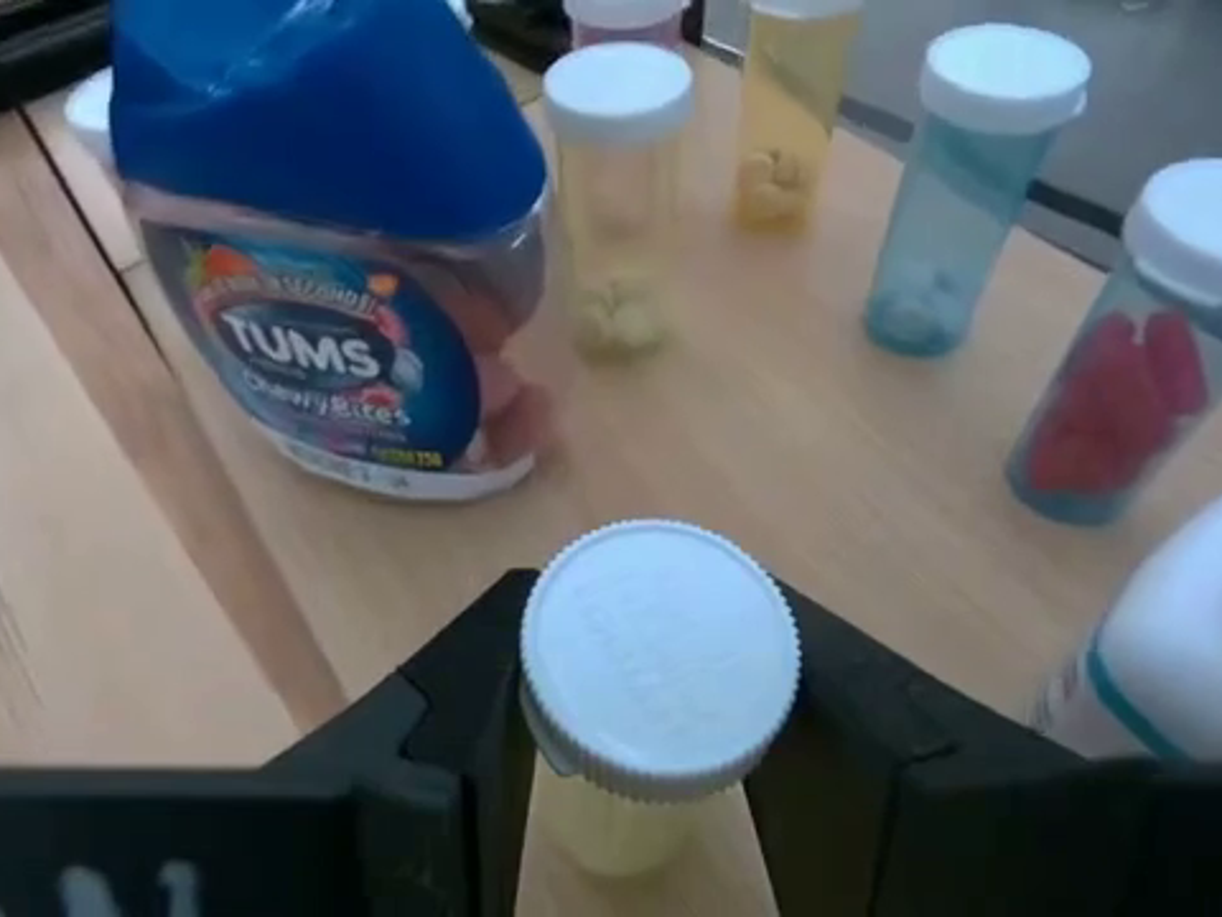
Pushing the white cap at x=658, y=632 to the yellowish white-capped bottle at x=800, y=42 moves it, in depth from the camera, farther
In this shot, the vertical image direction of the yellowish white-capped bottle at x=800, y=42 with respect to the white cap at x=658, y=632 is up.
